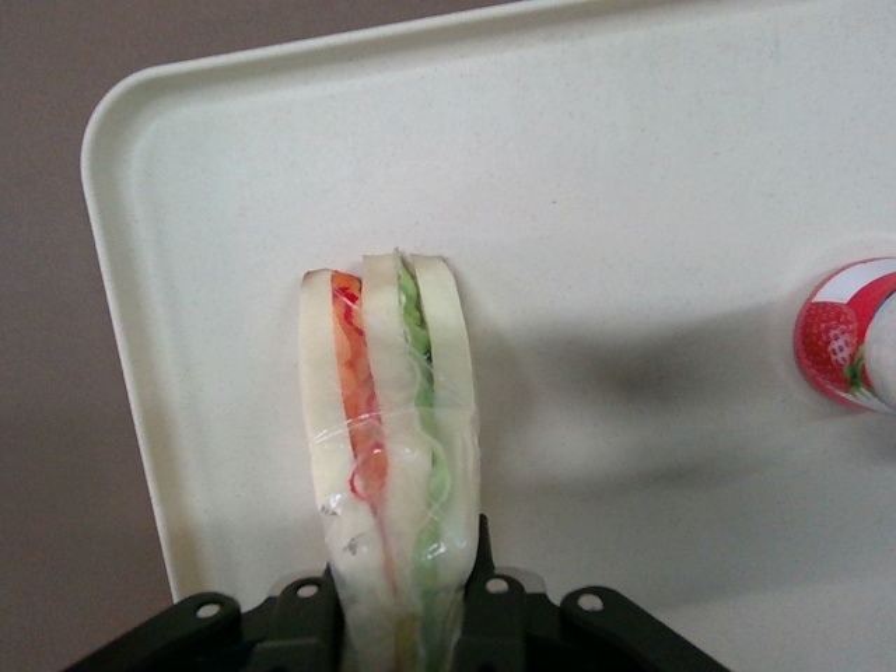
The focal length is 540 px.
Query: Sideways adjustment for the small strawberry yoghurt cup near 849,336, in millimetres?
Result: right: 126 mm
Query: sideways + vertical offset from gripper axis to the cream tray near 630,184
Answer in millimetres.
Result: right: 71 mm, up: 101 mm
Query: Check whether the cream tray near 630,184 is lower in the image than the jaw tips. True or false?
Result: false
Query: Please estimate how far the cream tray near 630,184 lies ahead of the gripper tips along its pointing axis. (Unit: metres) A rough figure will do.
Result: 0.03 m
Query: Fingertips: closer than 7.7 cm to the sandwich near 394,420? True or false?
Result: true
